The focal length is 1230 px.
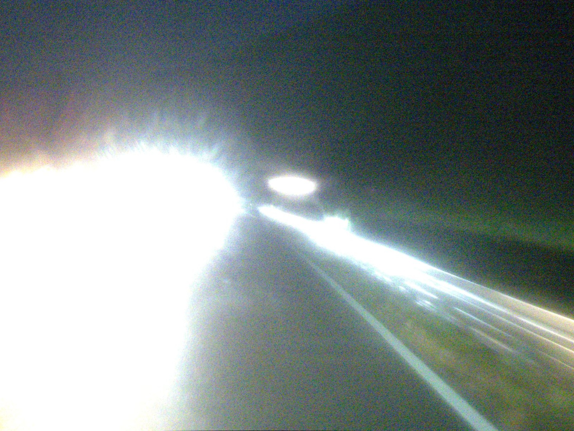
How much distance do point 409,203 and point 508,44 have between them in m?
7.68

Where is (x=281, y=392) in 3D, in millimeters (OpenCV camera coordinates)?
(-42, 1390, 9734)

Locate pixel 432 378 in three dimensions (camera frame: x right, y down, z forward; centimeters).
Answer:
(126, 139, 1064)

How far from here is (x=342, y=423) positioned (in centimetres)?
846

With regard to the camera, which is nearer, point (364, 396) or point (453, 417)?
point (453, 417)

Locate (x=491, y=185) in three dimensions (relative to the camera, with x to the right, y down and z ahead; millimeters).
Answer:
(5454, -784, 32919)

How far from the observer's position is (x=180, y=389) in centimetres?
982

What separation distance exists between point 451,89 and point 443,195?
141 inches

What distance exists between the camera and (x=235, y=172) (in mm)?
78770

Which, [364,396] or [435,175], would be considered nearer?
[364,396]

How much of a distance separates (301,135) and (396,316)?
6334 centimetres

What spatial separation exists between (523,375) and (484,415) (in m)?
0.92

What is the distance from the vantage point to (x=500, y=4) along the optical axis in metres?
38.0

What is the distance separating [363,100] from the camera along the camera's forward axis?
78.4 meters

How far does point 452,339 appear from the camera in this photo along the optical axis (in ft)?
40.8

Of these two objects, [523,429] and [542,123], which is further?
[542,123]

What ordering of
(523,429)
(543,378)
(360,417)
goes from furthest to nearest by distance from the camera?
(543,378) > (360,417) > (523,429)

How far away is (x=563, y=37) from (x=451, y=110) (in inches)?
274

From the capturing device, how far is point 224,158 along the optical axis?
7856 cm

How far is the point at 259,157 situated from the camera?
78.7 metres

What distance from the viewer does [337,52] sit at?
78.2m

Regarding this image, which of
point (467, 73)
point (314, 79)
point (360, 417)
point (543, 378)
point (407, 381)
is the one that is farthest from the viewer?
point (314, 79)

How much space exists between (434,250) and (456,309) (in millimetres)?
13129
